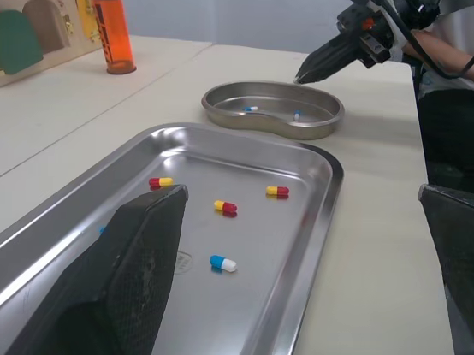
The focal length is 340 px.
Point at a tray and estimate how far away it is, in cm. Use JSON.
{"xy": [278, 101], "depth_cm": 47.2}
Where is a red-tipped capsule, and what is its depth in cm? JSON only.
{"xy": [225, 206], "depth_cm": 28.5}
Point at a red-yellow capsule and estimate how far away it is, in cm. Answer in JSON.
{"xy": [280, 191], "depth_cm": 30.4}
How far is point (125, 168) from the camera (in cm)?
31.3
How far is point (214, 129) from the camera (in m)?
0.353
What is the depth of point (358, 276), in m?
0.236
